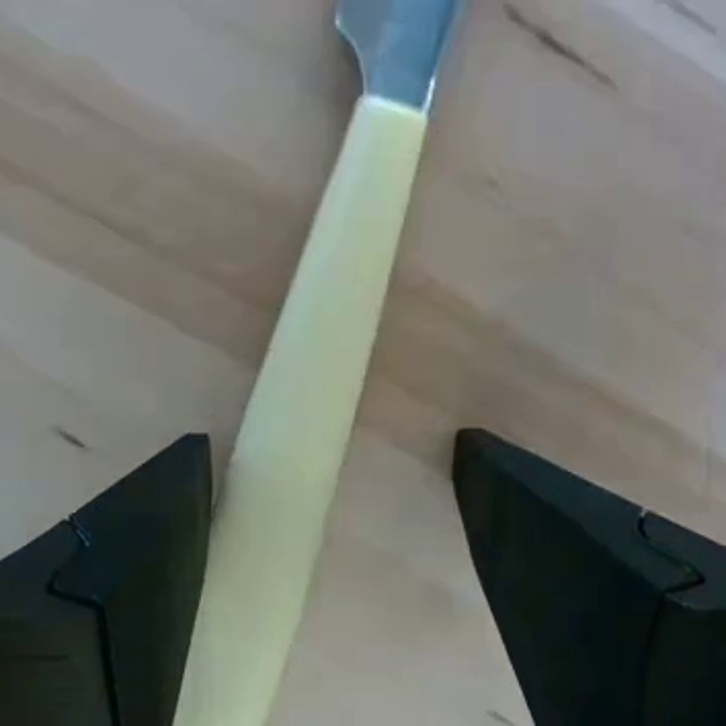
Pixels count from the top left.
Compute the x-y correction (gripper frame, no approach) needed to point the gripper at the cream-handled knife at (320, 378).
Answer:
left 0.006m / up 0.019m
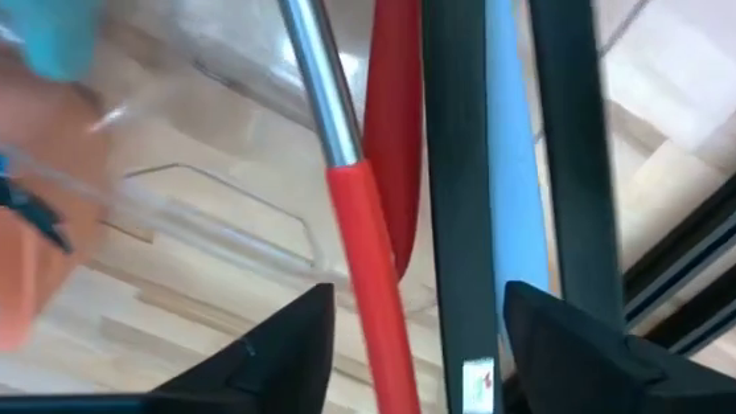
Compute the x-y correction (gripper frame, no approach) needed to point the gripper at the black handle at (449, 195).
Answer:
right 0.009m / up 0.019m
